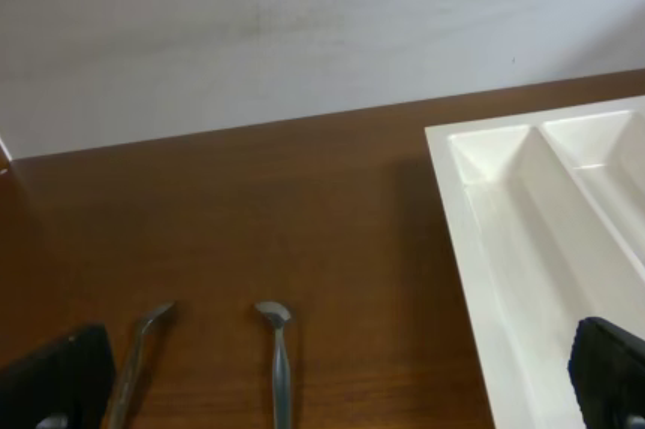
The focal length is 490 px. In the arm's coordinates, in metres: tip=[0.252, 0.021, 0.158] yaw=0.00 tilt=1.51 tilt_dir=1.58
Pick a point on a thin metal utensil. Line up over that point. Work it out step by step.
Thin metal utensil: pixel (132, 365)
Where the gripper would land: below the picture
Gap right in the picture: about -0.169 m
Gap up in the picture: about 0.145 m
Picture right, in the arm's axes = (cos(yaw), sin(yaw)) = (cos(0.00), sin(0.00)) = (1.000, 0.000)
Picture up, in the arm's axes = (-sin(yaw), cos(yaw)) = (0.000, 1.000)
Move = gap right * picture right + gap up * picture up = -0.169 * (1.000, 0.000) + 0.145 * (0.000, 1.000) = (-0.169, 0.145) m
Target = tip + move = (0.252, 0.021) + (-0.169, 0.145) = (0.083, 0.166) m
Distance to move = sqrt((-0.169)^2 + 0.145^2) = 0.223 m
Lined up to begin with (within 0.02 m)? 0.223 >= 0.02, so no
